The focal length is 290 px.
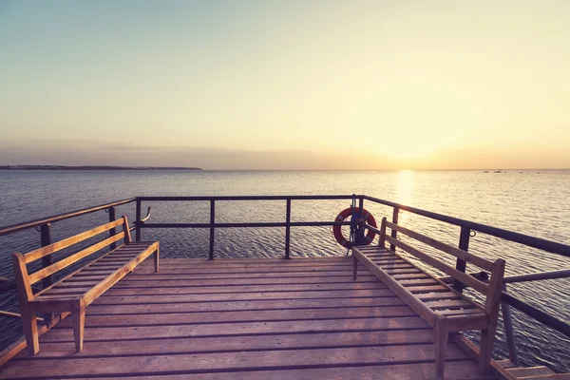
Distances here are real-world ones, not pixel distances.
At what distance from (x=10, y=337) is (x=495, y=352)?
11.3m

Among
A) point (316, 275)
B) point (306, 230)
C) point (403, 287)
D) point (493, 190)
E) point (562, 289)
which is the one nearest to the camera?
point (403, 287)

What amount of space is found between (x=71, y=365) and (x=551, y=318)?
3573 mm

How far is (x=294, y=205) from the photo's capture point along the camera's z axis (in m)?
31.0

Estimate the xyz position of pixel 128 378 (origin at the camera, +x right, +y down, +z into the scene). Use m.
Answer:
(-1.22, 1.47, 2.26)

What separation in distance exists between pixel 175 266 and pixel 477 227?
4.25 m

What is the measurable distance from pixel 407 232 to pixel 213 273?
2.87 m

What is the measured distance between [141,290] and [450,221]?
3.91 metres

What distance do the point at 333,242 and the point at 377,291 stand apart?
12.2 meters

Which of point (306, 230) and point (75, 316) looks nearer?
point (75, 316)

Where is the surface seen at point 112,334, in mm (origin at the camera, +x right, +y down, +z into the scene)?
(-1675, 1407, 2820)

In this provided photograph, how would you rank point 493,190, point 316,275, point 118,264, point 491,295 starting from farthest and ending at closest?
point 493,190
point 316,275
point 118,264
point 491,295

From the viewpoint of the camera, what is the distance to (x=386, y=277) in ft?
10.7

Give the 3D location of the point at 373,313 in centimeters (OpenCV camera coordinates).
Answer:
(100, 138, 326)

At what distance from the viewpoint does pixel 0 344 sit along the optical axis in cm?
660

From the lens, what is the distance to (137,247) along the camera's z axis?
434 cm

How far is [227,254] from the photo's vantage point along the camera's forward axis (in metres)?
14.0

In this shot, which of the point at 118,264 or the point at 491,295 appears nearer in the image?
the point at 491,295

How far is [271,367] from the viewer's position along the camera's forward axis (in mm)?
2385

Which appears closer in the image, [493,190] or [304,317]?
[304,317]

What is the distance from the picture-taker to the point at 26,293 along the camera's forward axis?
95.9 inches

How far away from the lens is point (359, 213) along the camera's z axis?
5.56 m

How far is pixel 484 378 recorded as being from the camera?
2.29 meters
